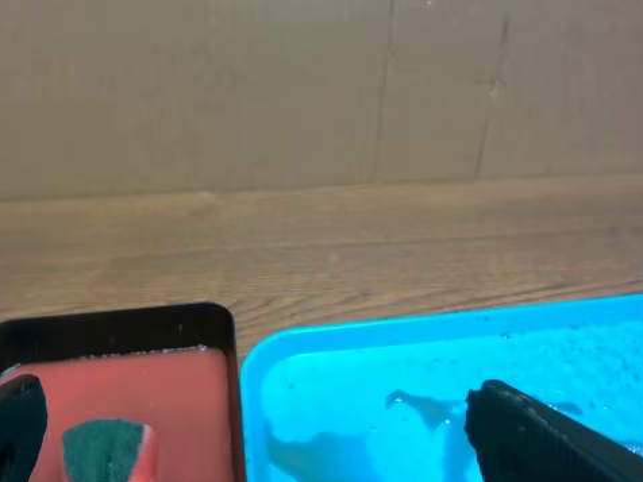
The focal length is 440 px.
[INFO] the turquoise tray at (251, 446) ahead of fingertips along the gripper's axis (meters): 0.115
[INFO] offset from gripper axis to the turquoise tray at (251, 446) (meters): 0.004 left, 0.156 down
